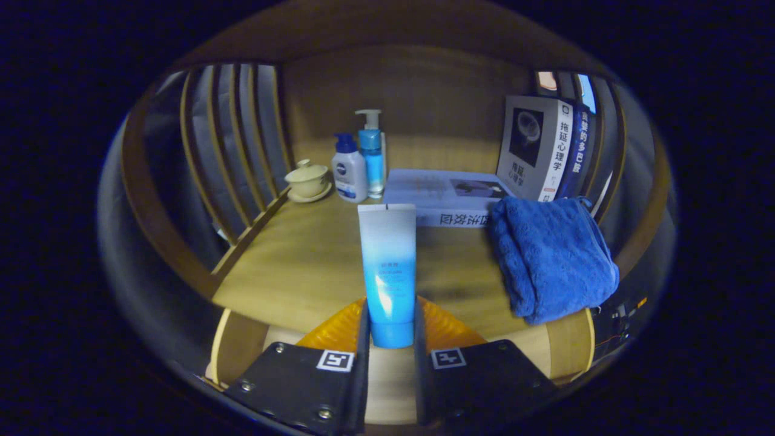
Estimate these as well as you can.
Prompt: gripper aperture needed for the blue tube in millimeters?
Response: 32

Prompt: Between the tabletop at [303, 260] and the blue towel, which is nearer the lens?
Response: blue towel

